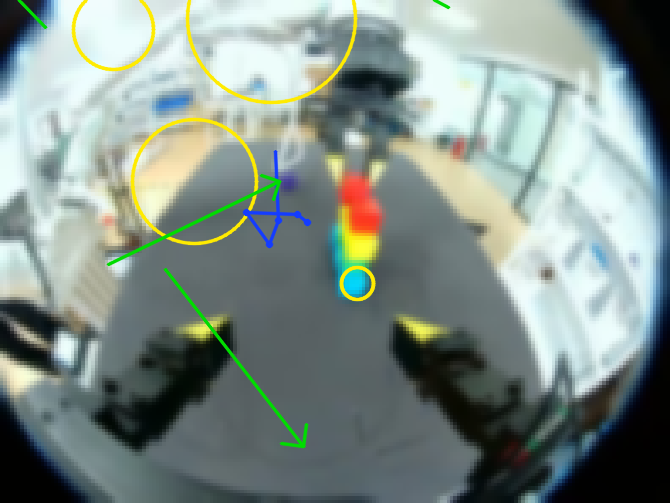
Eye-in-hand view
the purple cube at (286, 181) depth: 44.4 cm.
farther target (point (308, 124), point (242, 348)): Point (308, 124).
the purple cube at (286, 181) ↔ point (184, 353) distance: 42.2 cm.
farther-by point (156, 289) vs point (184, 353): 19.2 cm.
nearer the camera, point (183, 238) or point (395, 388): Point (395, 388).
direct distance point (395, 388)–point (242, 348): 17.7 cm.
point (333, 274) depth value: 31.2 cm.
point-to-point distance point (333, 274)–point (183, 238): 25.8 cm.
